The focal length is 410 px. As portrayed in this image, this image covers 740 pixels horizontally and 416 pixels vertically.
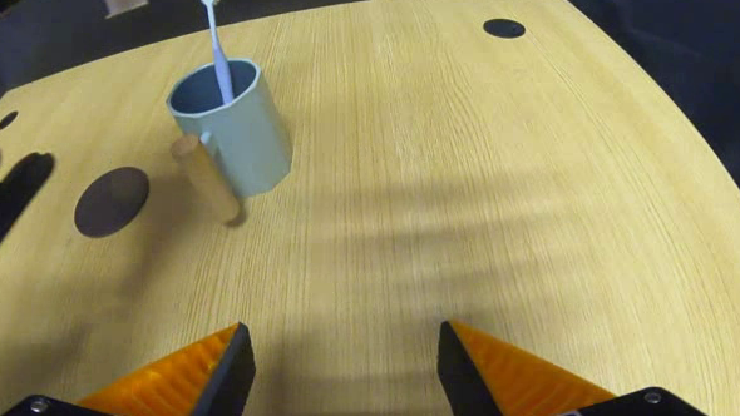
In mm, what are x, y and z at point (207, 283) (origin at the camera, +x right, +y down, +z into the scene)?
(-114, 64, 265)

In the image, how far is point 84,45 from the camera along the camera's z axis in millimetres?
498

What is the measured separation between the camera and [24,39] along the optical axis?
17.81 inches

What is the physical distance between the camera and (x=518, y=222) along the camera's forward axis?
0.886ft

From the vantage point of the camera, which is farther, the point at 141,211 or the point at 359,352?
the point at 141,211

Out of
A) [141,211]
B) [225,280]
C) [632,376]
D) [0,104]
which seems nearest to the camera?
[632,376]

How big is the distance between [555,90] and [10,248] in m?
0.59

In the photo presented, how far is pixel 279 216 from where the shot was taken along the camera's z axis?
0.30 meters

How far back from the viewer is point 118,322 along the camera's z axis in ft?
0.81

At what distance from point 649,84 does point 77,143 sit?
0.67m

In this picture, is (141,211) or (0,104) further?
(0,104)

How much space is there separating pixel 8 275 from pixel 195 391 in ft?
1.16

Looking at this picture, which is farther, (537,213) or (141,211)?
(141,211)

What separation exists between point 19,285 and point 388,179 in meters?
0.37

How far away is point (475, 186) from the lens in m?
0.29

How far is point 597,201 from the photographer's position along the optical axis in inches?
10.62

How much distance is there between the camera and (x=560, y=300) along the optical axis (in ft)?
0.76

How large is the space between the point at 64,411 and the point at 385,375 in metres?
0.18

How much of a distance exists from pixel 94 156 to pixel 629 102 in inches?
22.67

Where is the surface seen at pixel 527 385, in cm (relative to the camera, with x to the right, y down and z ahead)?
(4.9, 6.3, 10.6)

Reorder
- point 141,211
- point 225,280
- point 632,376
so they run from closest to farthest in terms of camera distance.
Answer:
point 632,376, point 225,280, point 141,211

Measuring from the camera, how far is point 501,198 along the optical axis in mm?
285

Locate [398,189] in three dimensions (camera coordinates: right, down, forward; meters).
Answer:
(0.021, -0.015, 0.302)
